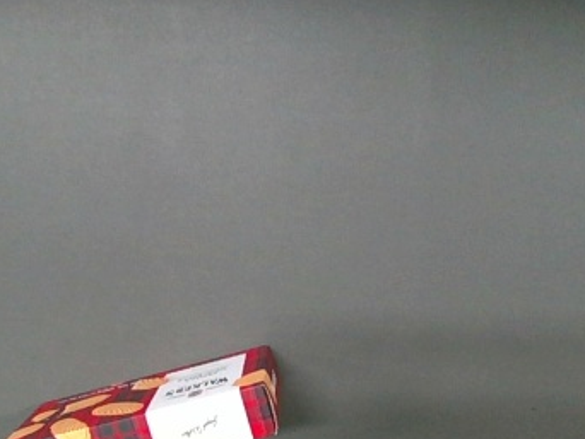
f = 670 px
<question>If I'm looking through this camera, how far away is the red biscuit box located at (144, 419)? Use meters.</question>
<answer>0.444 meters</answer>
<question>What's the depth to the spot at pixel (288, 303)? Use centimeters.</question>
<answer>55.0 centimeters</answer>
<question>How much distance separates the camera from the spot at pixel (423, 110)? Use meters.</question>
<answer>0.534 meters</answer>
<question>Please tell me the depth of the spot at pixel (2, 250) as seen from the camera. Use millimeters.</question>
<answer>542 millimeters</answer>
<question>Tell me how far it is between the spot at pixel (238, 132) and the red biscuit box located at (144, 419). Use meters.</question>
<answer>0.233 meters</answer>
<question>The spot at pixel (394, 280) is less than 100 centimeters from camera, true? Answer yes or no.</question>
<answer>yes</answer>
